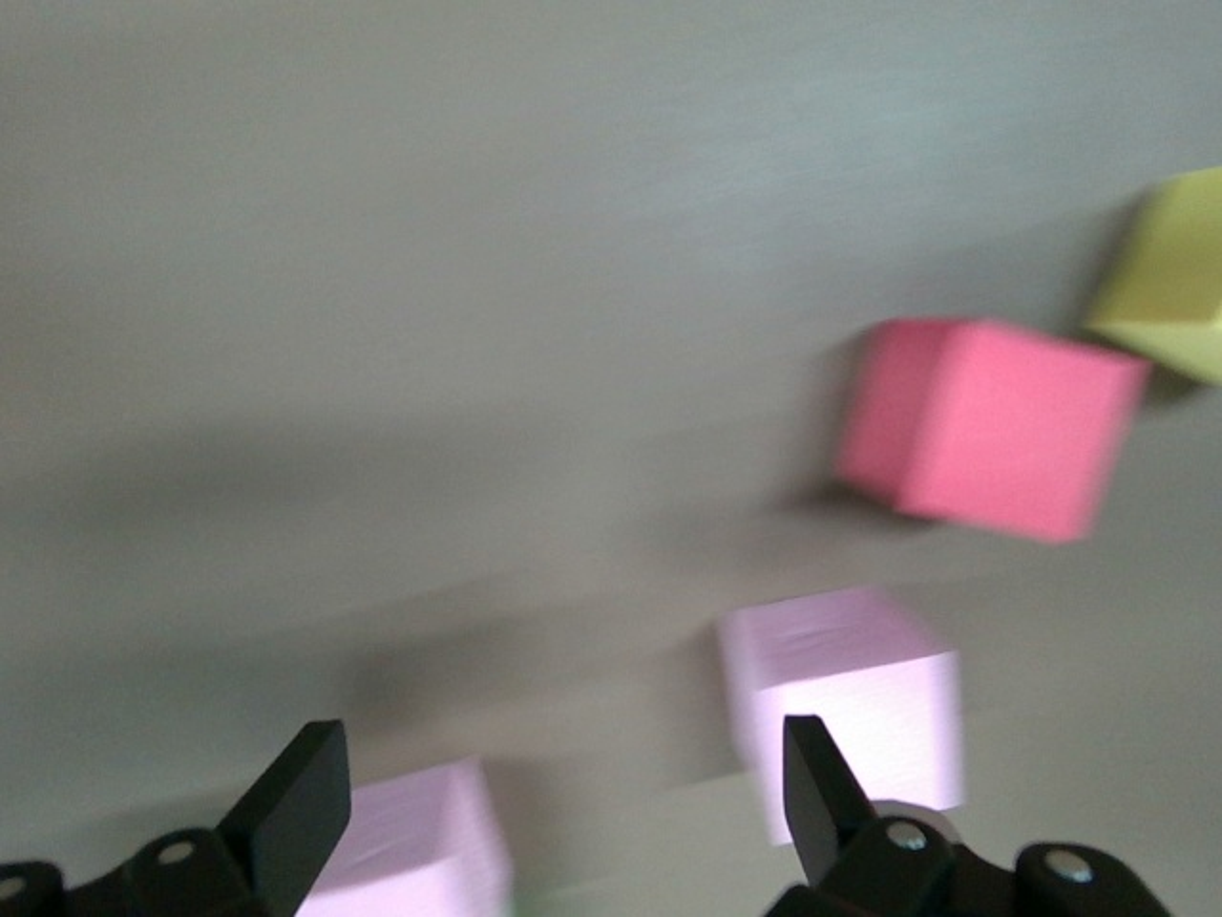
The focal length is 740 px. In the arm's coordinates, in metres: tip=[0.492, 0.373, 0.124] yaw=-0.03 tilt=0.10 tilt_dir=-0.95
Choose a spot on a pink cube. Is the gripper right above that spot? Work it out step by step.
Pink cube: at (422, 849)
Spot straight below the gripper: (564, 552)
Offset right in the picture ≈ -0.050 m
Offset up in the picture ≈ -0.089 m
Picture right, in the arm's axes = (cos(yaw), sin(yaw)) = (cos(-0.03), sin(-0.03)) = (1.000, -0.030)
Picture up, in the arm's axes = (-sin(yaw), cos(yaw)) = (0.030, 1.000)
Move = offset right · picture right + offset up · picture up = -0.050 · (1.000, -0.030) + (-0.089) · (0.030, 1.000) = (-0.053, -0.087) m
New position = tip + move = (0.492, 0.373) + (-0.053, -0.087) = (0.439, 0.286) m
Distance to move = √((-0.053)² + (-0.087)²) = 0.102 m
Lined up (within 0.02 m)? 0.102 ≥ 0.02, so no
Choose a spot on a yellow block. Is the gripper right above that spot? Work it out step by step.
Yellow block: at (1159, 297)
Spot straight below the gripper: (564, 552)
Offset right in the picture ≈ 0.213 m
Offset up in the picture ≈ 0.094 m
Picture right, in the arm's axes = (cos(yaw), sin(yaw)) = (cos(-0.03), sin(-0.03)) = (1.000, -0.030)
Picture up, in the arm's axes = (-sin(yaw), cos(yaw)) = (0.030, 1.000)
Move = offset right · picture right + offset up · picture up = 0.213 · (1.000, -0.030) + 0.094 · (0.030, 1.000) = (0.216, 0.088) m
New position = tip + move = (0.492, 0.373) + (0.216, 0.088) = (0.708, 0.461) m
Distance to move = √(0.216² + 0.088²) = 0.233 m
Lined up (within 0.02 m)? 0.233 ≥ 0.02, so no
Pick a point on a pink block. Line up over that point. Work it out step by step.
Pink block: at (990, 425)
Spot straight below the gripper: (564, 552)
Offset right in the picture ≈ 0.136 m
Offset up in the picture ≈ 0.055 m
Picture right, in the arm's axes = (cos(yaw), sin(yaw)) = (cos(-0.03), sin(-0.03)) = (1.000, -0.030)
Picture up, in the arm's axes = (-sin(yaw), cos(yaw)) = (0.030, 1.000)
Move = offset right · picture right + offset up · picture up = 0.136 · (1.000, -0.030) + 0.055 · (0.030, 1.000) = (0.138, 0.051) m
New position = tip + move = (0.492, 0.373) + (0.138, 0.051) = (0.630, 0.424) m
Distance to move = √(0.138² + 0.051²) = 0.147 m
Lined up already (within 0.02 m)? 0.147 ≥ 0.02, so no
